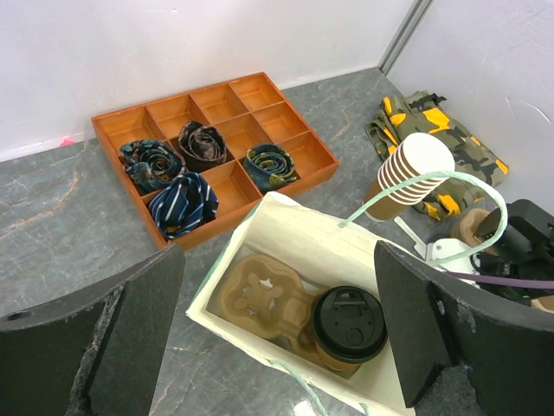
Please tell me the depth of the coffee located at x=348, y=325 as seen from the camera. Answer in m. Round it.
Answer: About 0.38 metres
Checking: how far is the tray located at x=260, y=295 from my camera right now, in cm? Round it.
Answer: About 50 centimetres
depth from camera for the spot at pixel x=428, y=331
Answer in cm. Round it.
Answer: About 10 centimetres
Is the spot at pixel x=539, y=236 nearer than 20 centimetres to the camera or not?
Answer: No
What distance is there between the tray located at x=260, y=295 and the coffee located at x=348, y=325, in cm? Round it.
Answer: About 17 centimetres
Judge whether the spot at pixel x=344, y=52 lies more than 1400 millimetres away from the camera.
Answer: No
